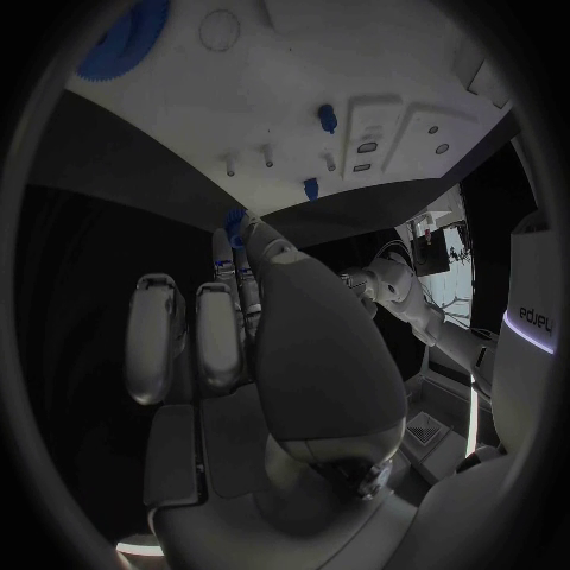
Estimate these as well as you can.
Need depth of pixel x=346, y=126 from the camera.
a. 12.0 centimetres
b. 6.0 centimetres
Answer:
a
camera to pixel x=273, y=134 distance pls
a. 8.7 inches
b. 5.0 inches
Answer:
b
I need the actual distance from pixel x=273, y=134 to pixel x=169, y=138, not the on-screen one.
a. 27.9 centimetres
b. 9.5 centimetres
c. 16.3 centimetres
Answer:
b
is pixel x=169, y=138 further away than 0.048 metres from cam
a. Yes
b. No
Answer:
a
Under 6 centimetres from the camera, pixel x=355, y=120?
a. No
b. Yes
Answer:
a
